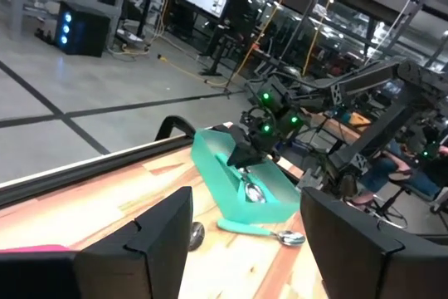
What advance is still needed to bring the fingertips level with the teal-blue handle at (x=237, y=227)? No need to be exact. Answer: About 33 cm
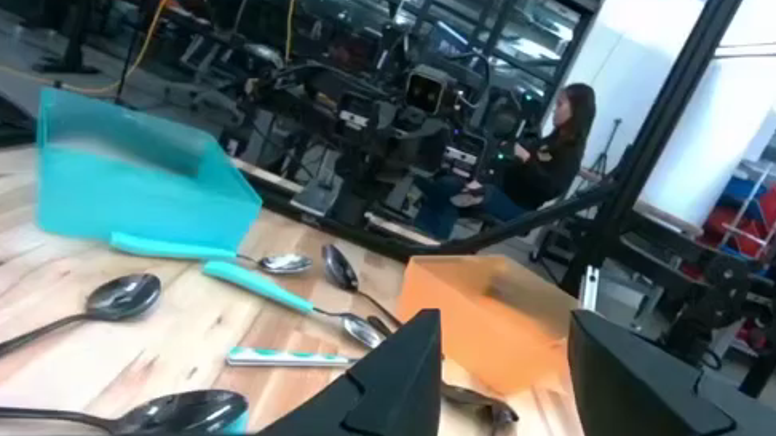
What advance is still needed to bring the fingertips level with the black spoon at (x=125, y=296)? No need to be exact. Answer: About 25 cm
